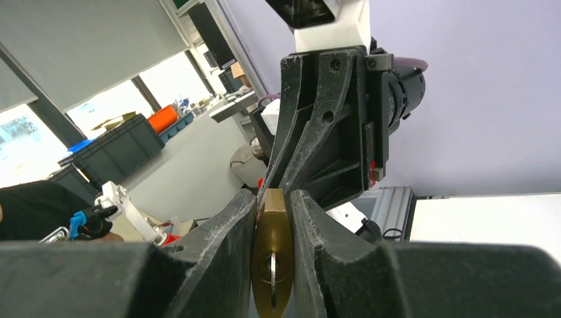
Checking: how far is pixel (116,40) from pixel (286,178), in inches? Approximately 115.7 inches
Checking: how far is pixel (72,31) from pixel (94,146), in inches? Approximately 39.7 inches
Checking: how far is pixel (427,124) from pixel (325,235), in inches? Approximately 27.3 inches
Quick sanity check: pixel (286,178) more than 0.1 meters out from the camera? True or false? True
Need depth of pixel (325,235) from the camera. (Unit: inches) Approximately 3.3 inches
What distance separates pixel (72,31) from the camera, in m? Approximately 2.272 meters
